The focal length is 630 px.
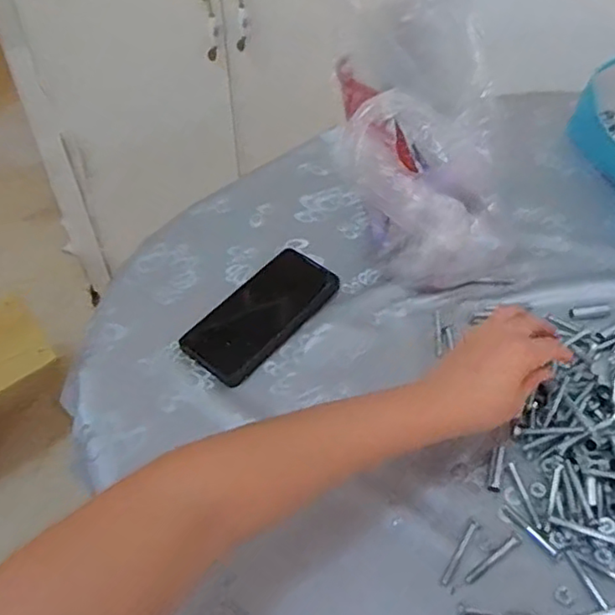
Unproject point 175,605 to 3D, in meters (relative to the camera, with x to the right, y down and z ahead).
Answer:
(-0.072, 0.163, 0.347)

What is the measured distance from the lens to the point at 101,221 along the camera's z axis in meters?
1.508

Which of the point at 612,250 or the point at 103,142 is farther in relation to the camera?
the point at 103,142

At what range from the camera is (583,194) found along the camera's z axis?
0.768 m

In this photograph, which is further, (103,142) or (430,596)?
(103,142)

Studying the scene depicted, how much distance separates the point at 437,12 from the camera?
59.2 centimetres

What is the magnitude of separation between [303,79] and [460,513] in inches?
43.90

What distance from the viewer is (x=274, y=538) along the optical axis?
0.494 m

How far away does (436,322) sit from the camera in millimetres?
634

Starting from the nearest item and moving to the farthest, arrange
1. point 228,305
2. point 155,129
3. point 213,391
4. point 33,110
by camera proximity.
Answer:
point 213,391
point 228,305
point 33,110
point 155,129

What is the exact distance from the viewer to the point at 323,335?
62.1 centimetres

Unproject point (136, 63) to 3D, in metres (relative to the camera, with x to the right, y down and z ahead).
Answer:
(-0.338, -0.484, 1.250)

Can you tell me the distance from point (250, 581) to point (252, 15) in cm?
108.6

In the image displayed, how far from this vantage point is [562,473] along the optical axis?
0.520 metres

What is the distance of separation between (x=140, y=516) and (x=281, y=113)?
1236 mm

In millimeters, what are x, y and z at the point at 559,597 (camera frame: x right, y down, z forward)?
(185, 214, 467)

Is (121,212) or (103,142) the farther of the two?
(121,212)

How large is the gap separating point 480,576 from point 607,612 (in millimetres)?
89

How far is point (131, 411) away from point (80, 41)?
34.69 inches

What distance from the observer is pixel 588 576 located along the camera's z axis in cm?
47.5

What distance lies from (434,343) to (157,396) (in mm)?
268

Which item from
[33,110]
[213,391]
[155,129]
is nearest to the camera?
[213,391]

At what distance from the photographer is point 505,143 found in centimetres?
82.0
